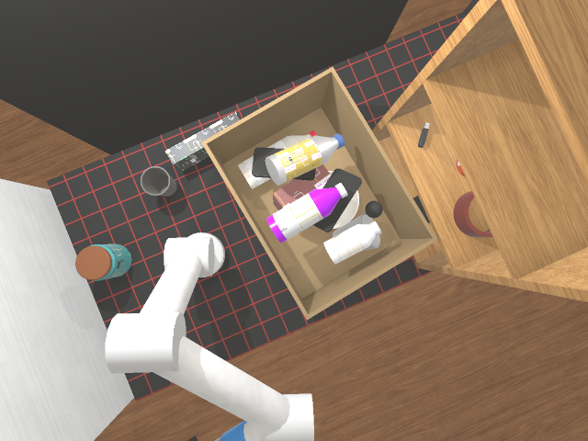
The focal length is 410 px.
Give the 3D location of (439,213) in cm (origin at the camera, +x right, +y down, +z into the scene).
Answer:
(28.3, -1.3, 79.9)

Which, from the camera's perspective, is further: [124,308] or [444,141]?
[124,308]

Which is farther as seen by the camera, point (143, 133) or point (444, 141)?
point (143, 133)

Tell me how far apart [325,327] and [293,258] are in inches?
39.62

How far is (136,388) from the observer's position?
0.986m

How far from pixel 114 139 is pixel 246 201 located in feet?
2.425

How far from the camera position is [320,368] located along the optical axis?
190.9 centimetres

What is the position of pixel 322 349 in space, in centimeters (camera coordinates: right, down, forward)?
(13.0, 60.1, 191.4)

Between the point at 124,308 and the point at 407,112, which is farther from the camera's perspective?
the point at 124,308

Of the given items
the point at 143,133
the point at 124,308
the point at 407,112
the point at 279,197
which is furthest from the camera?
the point at 143,133

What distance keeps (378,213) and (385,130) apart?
0.608 ft

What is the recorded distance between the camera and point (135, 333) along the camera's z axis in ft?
1.803

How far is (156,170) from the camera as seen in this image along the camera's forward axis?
0.937 metres

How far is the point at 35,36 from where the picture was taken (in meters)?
0.822

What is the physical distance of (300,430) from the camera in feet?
2.207

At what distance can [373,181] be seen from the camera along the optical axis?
964 mm

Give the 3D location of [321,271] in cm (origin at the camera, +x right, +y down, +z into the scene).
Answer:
(6.7, 12.5, 101.1)

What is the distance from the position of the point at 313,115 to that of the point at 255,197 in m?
0.253

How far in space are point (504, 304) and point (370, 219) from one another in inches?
52.70

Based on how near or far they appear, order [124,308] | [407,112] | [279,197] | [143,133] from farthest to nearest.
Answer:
[143,133] > [124,308] > [279,197] > [407,112]

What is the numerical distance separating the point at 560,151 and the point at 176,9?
816 mm

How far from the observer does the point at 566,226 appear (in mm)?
586

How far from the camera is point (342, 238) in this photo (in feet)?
2.847
